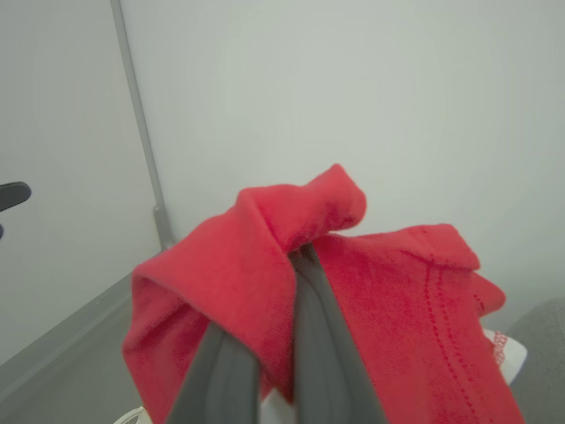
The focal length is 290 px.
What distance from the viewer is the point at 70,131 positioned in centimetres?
71.4

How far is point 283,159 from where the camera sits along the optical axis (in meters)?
0.779

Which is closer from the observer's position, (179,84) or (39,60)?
(39,60)

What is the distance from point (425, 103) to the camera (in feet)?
1.925

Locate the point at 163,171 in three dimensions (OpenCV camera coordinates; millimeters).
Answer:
(-416, -142, 1015)

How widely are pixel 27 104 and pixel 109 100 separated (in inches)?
8.54

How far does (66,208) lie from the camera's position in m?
0.716

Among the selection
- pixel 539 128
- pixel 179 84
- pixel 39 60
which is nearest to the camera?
pixel 539 128

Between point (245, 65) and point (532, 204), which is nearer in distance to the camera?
point (532, 204)

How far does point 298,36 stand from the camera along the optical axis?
2.115 feet

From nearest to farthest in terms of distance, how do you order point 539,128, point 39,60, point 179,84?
point 539,128 → point 39,60 → point 179,84

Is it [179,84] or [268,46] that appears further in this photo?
[179,84]

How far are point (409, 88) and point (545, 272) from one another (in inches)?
17.75

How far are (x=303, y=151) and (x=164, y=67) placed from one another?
48.9 centimetres

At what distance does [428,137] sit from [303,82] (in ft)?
0.948

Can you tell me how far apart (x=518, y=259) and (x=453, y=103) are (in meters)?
0.338

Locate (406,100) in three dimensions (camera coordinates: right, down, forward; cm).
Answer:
(23.9, -21.5, 59.9)

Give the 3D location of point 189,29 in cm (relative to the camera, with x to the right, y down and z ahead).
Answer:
(-23.9, -46.7, 76.6)

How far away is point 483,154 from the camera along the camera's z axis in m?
0.571

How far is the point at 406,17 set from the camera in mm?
551

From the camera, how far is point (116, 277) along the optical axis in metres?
0.859

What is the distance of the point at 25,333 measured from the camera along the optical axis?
2.078 ft

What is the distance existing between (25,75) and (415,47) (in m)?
0.803
